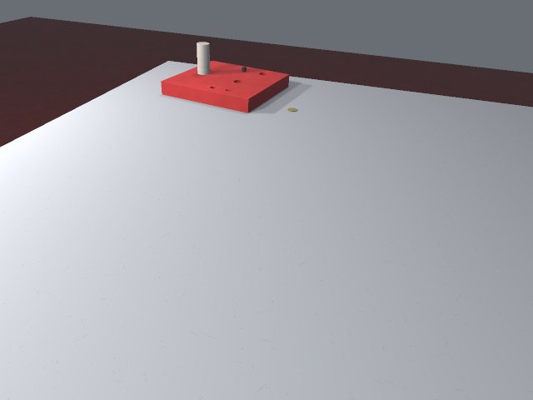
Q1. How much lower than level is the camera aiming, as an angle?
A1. about 31°

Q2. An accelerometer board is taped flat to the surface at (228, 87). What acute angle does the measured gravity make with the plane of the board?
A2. about 89°

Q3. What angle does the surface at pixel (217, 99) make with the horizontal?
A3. about 90°

